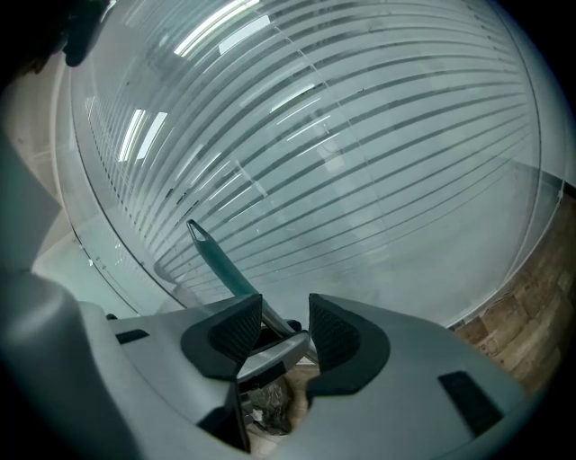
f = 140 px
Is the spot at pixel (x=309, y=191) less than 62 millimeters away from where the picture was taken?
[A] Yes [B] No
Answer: B
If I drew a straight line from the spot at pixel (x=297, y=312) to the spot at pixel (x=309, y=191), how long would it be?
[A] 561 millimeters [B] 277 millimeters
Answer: B
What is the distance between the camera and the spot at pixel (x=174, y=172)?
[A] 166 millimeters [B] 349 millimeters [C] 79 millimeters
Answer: A
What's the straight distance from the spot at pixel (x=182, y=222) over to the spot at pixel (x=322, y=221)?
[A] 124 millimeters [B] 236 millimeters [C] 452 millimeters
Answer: B
